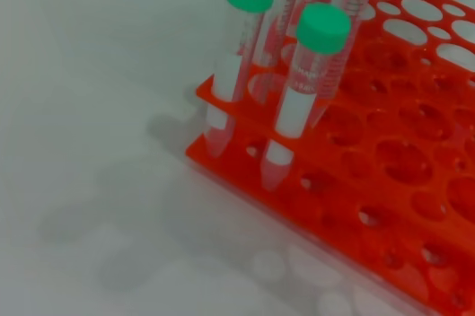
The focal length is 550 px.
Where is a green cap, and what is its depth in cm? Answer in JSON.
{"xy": [322, 32], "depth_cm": 21.1}
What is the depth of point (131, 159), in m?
0.297
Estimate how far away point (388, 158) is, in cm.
27.1
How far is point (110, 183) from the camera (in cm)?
28.4
